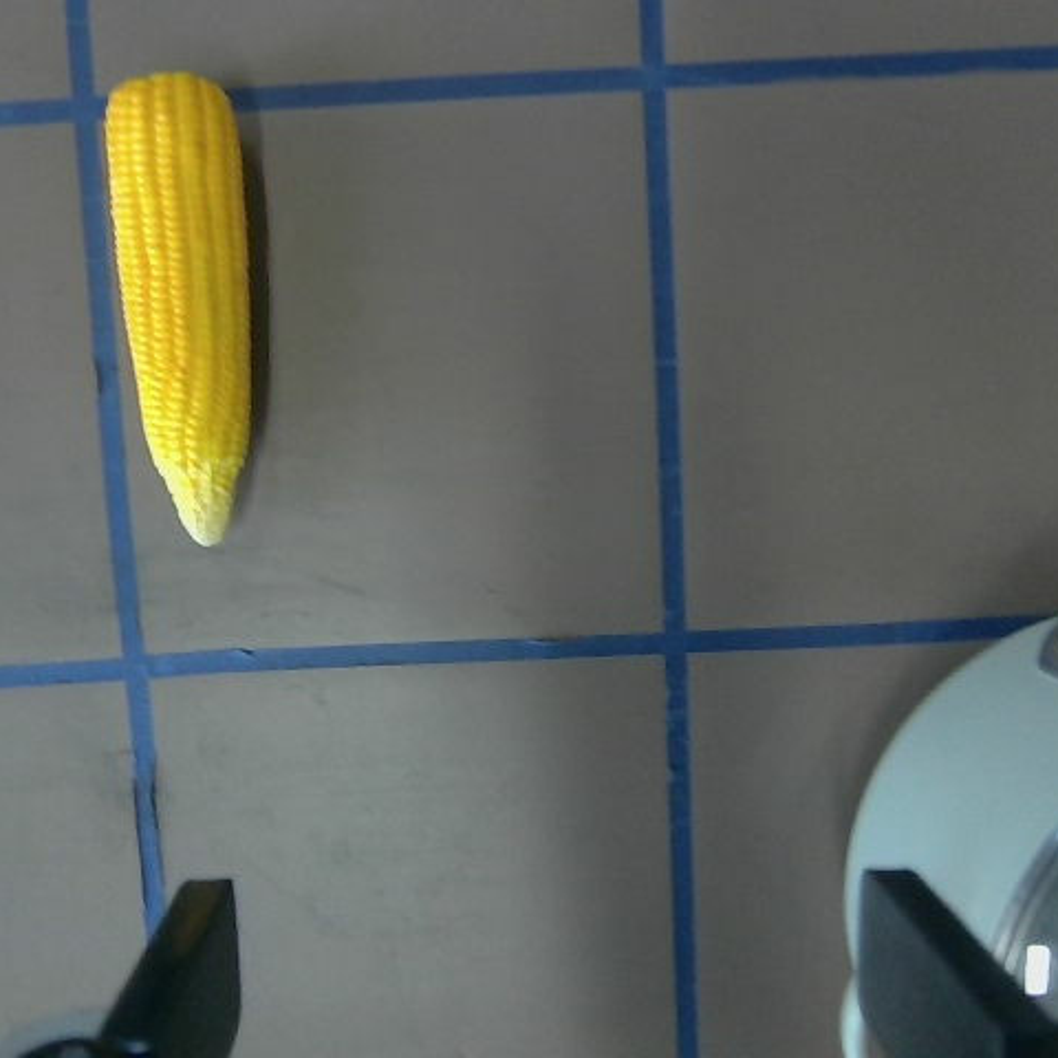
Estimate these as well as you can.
Question: How long is the corn from one end to the other? I need it in mm.
Answer: about 184 millimeters

Question: What would you say the width of the corn is? I need it in mm.
Answer: about 48 millimeters

Question: Give me the depth of the corn. I need it in mm.
Answer: about 389 millimeters

